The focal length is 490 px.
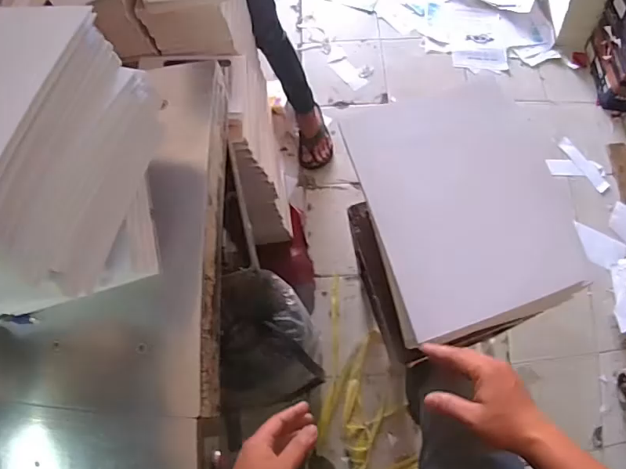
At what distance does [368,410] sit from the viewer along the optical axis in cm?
121.8

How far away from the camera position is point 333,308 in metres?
1.332

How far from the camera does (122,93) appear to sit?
47.2cm

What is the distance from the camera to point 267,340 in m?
1.084

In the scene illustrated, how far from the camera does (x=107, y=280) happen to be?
568mm

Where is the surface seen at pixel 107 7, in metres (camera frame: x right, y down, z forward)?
(-0.348, -0.386, 0.706)

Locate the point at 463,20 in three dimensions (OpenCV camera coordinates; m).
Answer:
(0.525, -0.753, 1.530)

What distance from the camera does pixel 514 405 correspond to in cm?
43.2

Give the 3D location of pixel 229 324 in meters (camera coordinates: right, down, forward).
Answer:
(-0.188, 0.202, 1.067)

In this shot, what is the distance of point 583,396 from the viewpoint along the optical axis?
1.139 metres

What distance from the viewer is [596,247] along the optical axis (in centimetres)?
128.1

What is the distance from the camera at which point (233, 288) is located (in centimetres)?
107.2
